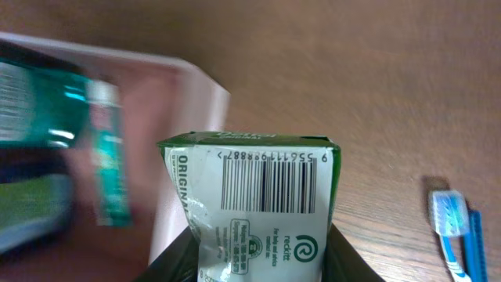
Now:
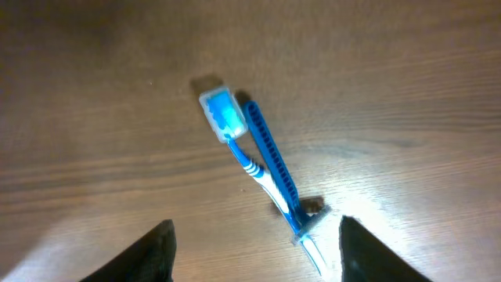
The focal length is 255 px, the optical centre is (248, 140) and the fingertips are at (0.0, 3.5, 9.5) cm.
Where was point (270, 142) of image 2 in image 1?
[483, 251]
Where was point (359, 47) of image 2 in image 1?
out of view
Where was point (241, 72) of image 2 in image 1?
[469, 183]
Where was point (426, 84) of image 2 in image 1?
out of view
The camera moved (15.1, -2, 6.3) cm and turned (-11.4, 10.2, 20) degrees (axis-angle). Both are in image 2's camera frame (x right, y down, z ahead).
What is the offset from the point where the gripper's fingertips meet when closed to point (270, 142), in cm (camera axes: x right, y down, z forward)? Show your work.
Match in image 1: (483, 251)
Lens distortion: small
Corrected for the turn = (483, 251) rotated by (11.4, -10.2, -20) degrees = (416, 121)
Parallax in x = 416 - 270 = 146 px
Pixels from centre = 416 - 248 = 168 px
Depth = (focal length × move right - pixels from centre × move ahead) / parallax = (255 × 15.1 - 168 × 6.3) / 146 = (3850.5 - 1058.4) / 146 = 2792.1 / 146 = 19.1 cm
Right of the camera = (x - centre x) × depth / focal length = (270 - 248) × 19.1 / 255 = 1.6 cm
Down from the camera = (y - centre y) × depth / focal length = (142 - 140) × 19.1 / 255 = 0.1 cm
From the fingertips = (right, down, depth) - fingertips = (1.6, 0.1, 19.1) - (0.0, 3.5, 9.5) = (1.6, -3.4, 9.6) cm
Is that point where the fingertips would close? no
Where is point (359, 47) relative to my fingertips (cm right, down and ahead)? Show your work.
Match in image 1: out of view, so can't triangulate
Estimated depth ≈ 18.8 cm
Right of the camera = (x - centre x) × depth / focal length = (359 - 248) × 18.8 / 255 = 8.2 cm
Down from the camera = (y - centre y) × depth / focal length = (47 - 140) × 18.8 / 255 = -6.9 cm
From the fingertips = (right, down, depth) - fingertips = (8.2, -6.9, 18.8) - (0.0, 3.5, 9.5) = (8.2, -10.4, 9.3) cm
Is that point where the fingertips would close? no
